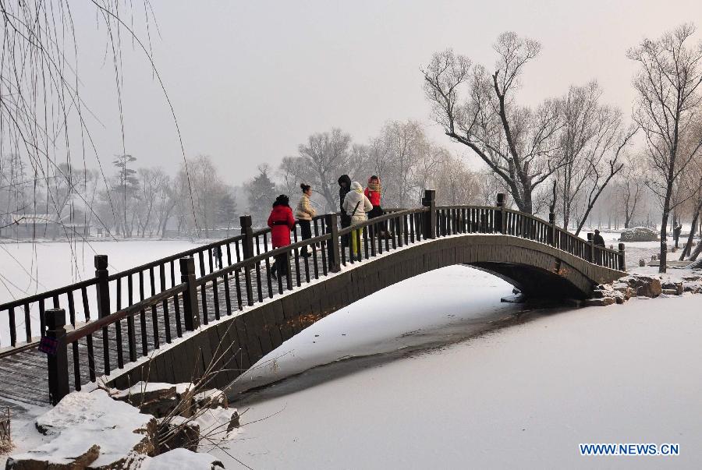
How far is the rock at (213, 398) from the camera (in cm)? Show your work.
Opposite edges: (194, 399), (227, 398)
Real size ~ 34.6 cm
Size in the image = sqrt((227 - 194)**2 + (399 - 398)**2) = 33 px
Focal length ~ 570 px
Depth = focal length * real size / size in the image = 570 * 34.6 / 33 = 597.6 cm
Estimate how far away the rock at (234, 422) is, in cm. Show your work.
Opposite edges: (237, 410), (231, 431)
Real size ~ 22.9 cm
Size in the image = sqrt((237 - 231)**2 + (431 - 410)**2) = 22 px
Depth = focal length * real size / size in the image = 570 * 22.9 / 22 = 593.3 cm
